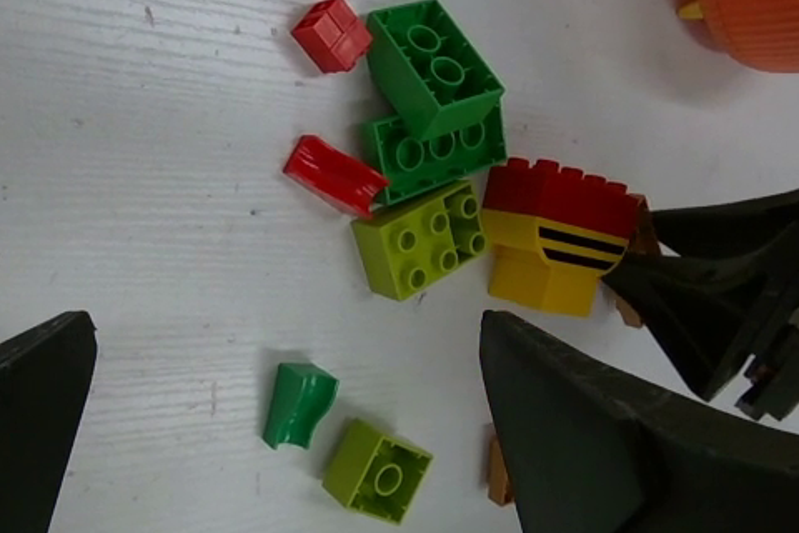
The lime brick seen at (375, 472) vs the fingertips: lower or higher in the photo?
lower
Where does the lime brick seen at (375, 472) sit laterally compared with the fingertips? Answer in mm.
33 mm to the right
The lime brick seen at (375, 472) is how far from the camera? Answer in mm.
around 257 mm
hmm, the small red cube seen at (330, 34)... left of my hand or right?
right
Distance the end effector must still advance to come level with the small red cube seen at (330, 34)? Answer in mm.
around 115 mm
